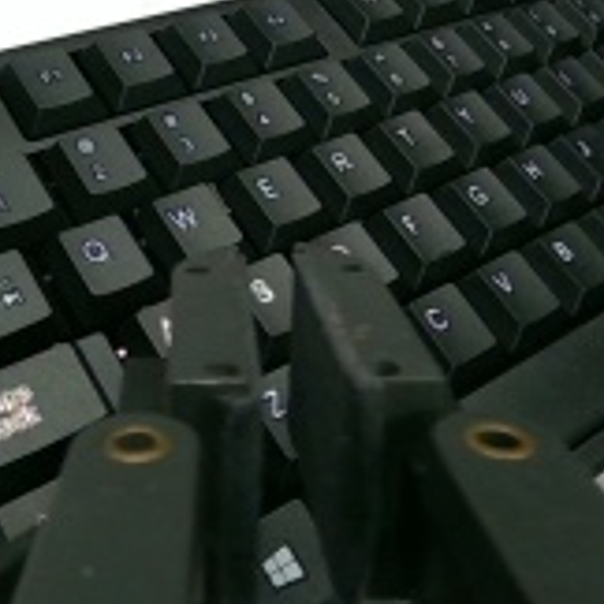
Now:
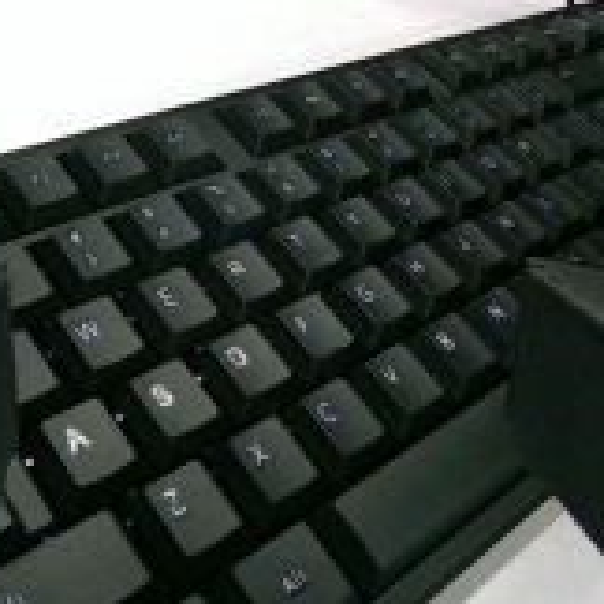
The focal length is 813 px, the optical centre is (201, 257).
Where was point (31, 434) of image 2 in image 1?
[124, 324]
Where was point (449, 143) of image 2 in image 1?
[570, 39]
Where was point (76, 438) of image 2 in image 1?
[171, 331]
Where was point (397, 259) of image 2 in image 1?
[512, 160]
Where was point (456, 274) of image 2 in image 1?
[576, 180]
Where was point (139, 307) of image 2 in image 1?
[238, 198]
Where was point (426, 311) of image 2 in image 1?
[543, 218]
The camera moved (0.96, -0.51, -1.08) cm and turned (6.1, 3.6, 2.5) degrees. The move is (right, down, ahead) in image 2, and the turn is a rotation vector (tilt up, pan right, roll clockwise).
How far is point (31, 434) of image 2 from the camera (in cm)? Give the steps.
Match in image 1: (124, 324)
Lens distortion: small
Without the rotation = (124, 324) rotated by (-6.1, -3.6, -2.5) degrees = (75, 418)
Disparity in x = 75 - 31 = 44 px
Pixels from centre = 75 - 201 = -126 px
Depth = (focal length * move right - pixels from centre * move ahead) / disparity = (813 * 0.96 - (-126) * (-1.08)) / 44 = (780.48 - 136.08) / 44 = 644.4 / 44 = 14.6 cm
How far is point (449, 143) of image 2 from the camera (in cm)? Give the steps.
Match in image 1: (570, 39)
Lens distortion: small
Without the rotation = (570, 39) rotated by (-6.1, -3.6, -2.5) degrees = (495, 120)
Disparity in x = 495 - 449 = 46 px
Pixels from centre = 495 - 201 = 294 px
Depth = (focal length * move right - pixels from centre * move ahead) / disparity = (813 * 0.96 - 294 * (-1.08)) / 46 = (780.48 - (-317.52)) / 46 = 1098 / 46 = 23.9 cm
